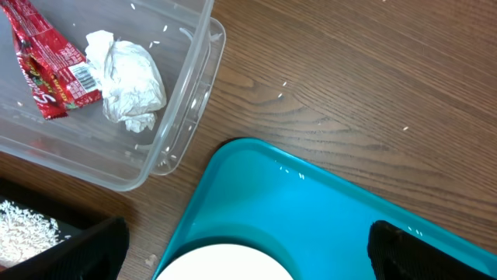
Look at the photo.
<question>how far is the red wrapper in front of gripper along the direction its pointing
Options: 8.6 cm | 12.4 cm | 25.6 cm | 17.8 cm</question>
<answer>17.8 cm</answer>
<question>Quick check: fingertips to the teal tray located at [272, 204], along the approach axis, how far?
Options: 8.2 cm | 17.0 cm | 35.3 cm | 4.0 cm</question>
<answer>17.0 cm</answer>
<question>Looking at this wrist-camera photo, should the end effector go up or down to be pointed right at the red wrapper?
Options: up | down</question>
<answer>up</answer>
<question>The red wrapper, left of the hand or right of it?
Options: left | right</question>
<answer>left</answer>
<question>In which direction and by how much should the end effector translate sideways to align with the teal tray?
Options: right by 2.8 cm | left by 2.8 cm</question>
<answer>right by 2.8 cm</answer>
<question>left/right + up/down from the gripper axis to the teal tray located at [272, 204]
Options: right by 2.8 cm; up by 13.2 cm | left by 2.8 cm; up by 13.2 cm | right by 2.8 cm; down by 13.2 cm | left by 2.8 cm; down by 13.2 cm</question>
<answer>right by 2.8 cm; down by 13.2 cm</answer>
